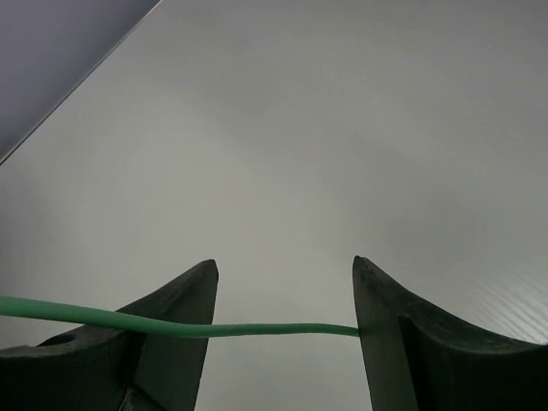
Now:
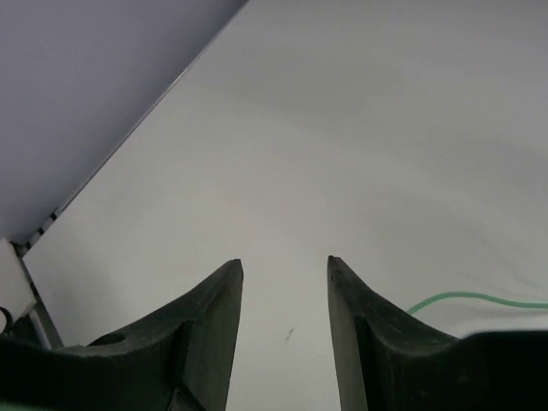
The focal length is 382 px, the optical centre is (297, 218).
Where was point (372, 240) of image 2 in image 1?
[290, 255]
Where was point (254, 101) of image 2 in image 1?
[204, 76]
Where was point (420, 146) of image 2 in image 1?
[355, 161]
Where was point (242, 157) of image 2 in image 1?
[182, 139]
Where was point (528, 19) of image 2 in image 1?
[491, 33]
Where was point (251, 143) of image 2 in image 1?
[194, 125]
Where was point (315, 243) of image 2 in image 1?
[237, 248]
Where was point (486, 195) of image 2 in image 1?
[407, 228]
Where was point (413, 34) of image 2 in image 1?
[376, 26]
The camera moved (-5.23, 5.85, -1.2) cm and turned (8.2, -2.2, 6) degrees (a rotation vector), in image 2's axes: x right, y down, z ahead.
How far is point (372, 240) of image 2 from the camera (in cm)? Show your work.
In image 1: (290, 255)
Lens distortion: small
With the camera's turn undone = (290, 255) rotated by (-8.2, 2.2, -6) degrees = (312, 311)
Disparity in y = 311 - 240 = 71 px
Pixels from centre = 311 - 218 = 93 px
Depth = (focal length * move down - pixels from centre * move ahead) / disparity = (382 * 5.85 - 93 * (-1.2)) / 71 = (2234.7 - (-111.6)) / 71 = 2346.3 / 71 = 33.0 cm
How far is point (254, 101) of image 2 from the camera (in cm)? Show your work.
In image 1: (204, 76)
Lens distortion: small
With the camera's turn undone = (204, 76) rotated by (-8.2, 2.2, -6) degrees = (212, 145)
Disparity in y = 145 - 101 = 44 px
Pixels from centre = 145 - 218 = -73 px
Depth = (focal length * move down - pixels from centre * move ahead) / disparity = (382 * 5.85 - (-73) * (-1.2)) / 44 = (2234.7 - 87.6) / 44 = 2147.1 / 44 = 48.8 cm
